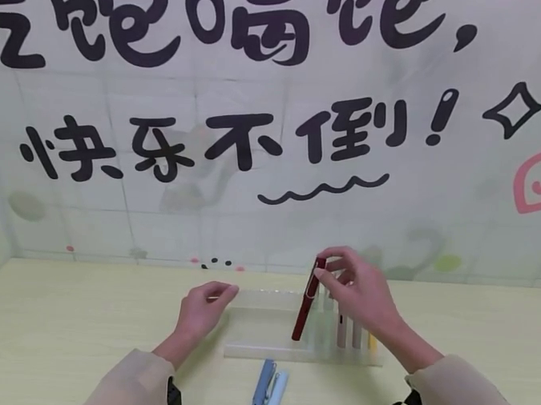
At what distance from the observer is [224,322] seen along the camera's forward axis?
58.9 cm

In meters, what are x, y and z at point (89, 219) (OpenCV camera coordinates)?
(-0.312, 0.032, 0.637)

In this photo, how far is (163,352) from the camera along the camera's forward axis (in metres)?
0.430

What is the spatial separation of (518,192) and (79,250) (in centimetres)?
74.2

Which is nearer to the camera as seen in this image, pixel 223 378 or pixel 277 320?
pixel 223 378

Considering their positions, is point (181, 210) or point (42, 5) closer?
point (42, 5)

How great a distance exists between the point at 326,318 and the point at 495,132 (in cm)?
37.2

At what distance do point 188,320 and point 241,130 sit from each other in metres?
0.295

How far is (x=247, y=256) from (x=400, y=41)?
0.437m

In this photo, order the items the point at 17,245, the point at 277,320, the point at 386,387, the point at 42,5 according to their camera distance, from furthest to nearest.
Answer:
the point at 17,245
the point at 277,320
the point at 386,387
the point at 42,5

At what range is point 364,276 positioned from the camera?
44.0cm

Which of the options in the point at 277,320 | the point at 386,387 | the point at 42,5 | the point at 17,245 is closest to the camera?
the point at 42,5

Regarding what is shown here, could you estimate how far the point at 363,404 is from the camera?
1.573 ft

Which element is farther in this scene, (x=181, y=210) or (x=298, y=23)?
(x=181, y=210)

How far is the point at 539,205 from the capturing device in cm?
63.4

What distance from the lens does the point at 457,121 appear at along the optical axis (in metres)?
0.555

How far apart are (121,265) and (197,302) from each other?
0.267 meters

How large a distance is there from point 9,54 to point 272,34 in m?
0.339

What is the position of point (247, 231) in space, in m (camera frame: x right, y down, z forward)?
(-0.040, 0.056, 0.662)

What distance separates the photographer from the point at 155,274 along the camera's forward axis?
67.0cm

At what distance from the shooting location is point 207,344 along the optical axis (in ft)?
1.797

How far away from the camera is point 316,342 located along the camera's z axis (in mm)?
541

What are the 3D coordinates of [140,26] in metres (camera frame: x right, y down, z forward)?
(-0.158, -0.234, 0.460)
